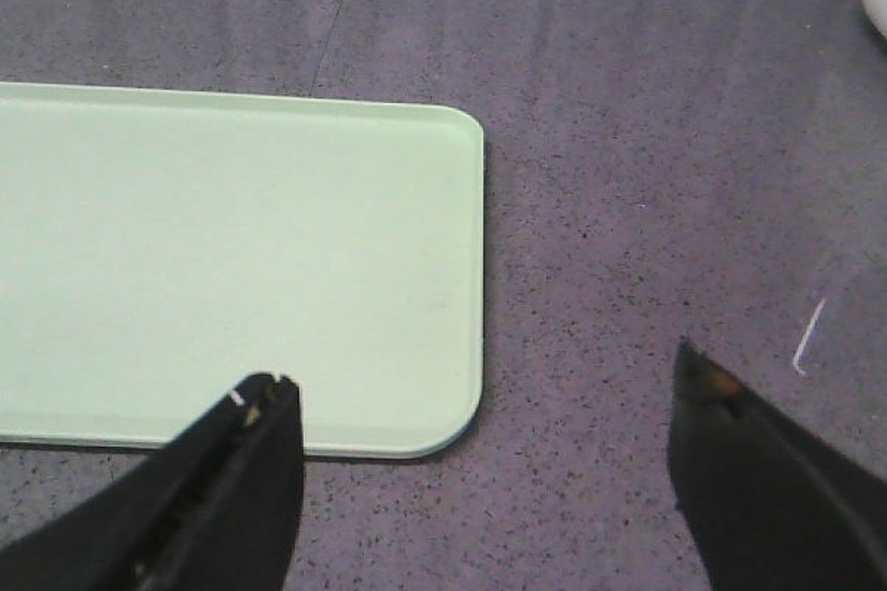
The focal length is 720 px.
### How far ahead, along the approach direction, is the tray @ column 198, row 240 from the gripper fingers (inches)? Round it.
11 in

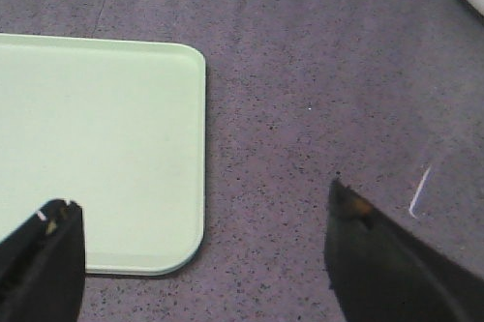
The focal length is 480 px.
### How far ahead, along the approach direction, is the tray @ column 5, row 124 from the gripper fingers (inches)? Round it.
11 in

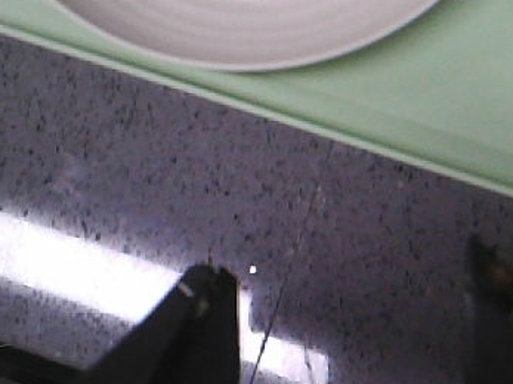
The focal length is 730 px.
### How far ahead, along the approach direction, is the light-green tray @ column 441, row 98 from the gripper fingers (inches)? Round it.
7 in

